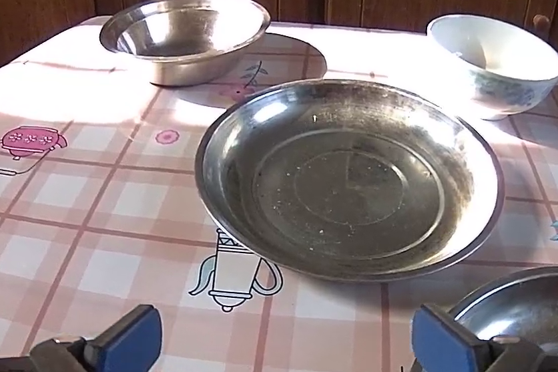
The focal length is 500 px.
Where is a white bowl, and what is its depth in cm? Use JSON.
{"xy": [523, 57], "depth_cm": 44.4}
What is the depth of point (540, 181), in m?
0.37
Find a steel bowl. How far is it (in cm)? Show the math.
Position in the image: (349, 181)
Edges: (195, 168), (503, 193)
Span in the image = √((503 − 195)² + (193 − 168)²) = 309 px
Real span ≈ 20.8 cm
Depth = focal length × real span / span in the image = 500 × 20.8 / 309 = 33.7 cm
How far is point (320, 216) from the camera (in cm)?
33.8
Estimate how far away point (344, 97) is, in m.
0.42
